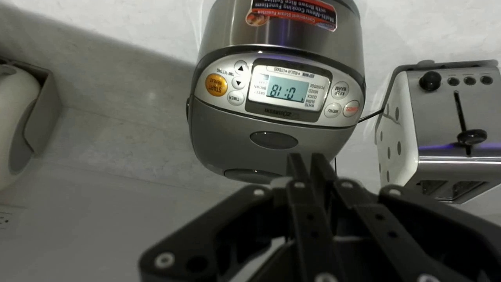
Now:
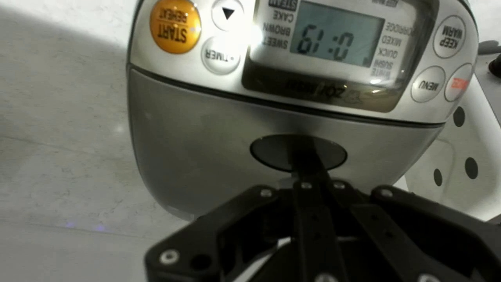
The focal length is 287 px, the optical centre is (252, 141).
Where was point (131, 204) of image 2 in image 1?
[174, 163]
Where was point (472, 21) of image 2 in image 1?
[355, 81]
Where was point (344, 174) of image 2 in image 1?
[296, 150]
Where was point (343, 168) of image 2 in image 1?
[296, 147]
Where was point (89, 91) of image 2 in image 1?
[150, 85]
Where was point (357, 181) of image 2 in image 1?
[305, 154]
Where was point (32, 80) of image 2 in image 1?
[113, 77]
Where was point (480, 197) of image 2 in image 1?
[401, 167]
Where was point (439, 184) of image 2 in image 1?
[389, 157]
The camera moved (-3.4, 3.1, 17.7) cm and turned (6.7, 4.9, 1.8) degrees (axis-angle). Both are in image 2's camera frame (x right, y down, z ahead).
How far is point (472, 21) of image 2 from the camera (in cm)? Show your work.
Match in image 1: (355, 81)
Lens distortion: small
Corrected for the turn = (355, 81) rotated by (-6.7, -4.9, -1.8) degrees = (325, 114)
Disparity in x = 325 − 472 = -147 px
Pixels from centre = 325 − 252 = 73 px
Depth = (focal length × move right − pixels from centre × move ahead) ÷ disparity = (287 × (-3.4) − 73 × 17.7) ÷ (-147) = (-975.8 − 1292.1) ÷ (-147) = -2267.9 ÷ (-147) = 15.4 cm
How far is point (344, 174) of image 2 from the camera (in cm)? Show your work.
Match in image 1: (296, 150)
Lens distortion: small
Corrected for the turn = (296, 150) rotated by (-6.7, -4.9, -1.8) degrees = (272, 183)
Disparity in x = 272 − 344 = -72 px
Pixels from centre = 272 − 252 = 20 px
Depth = (focal length × move right − pixels from centre × move ahead) ÷ disparity = (287 × (-3.4) − 20 × 17.7) ÷ (-72) = (-975.8 − 354) ÷ (-72) = -1329.8 ÷ (-72) = 18.5 cm
